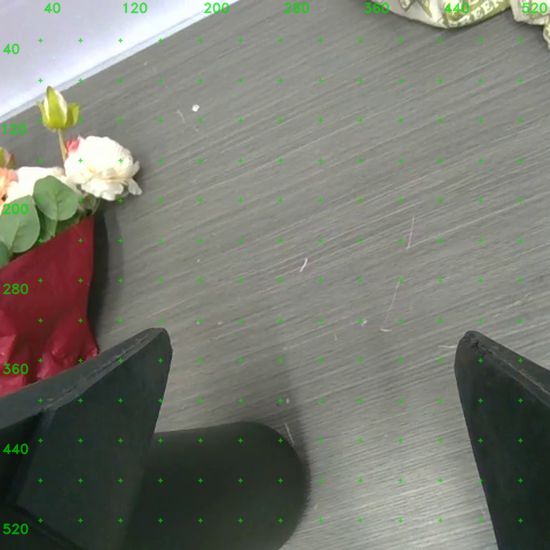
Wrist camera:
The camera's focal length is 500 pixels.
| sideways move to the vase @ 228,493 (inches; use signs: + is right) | -2 |
